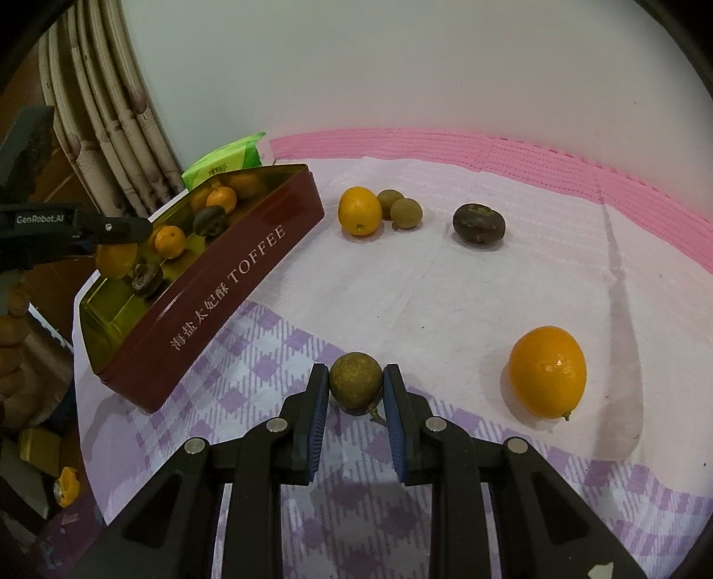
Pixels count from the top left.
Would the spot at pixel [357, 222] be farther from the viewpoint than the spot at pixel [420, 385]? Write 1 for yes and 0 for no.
1

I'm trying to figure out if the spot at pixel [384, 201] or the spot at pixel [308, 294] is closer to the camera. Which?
The spot at pixel [308, 294]

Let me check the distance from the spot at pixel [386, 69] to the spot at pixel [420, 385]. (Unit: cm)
46.4 cm

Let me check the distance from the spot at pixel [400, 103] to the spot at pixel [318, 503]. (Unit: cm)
50.7 cm

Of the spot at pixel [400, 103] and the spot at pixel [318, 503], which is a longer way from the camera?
The spot at pixel [400, 103]

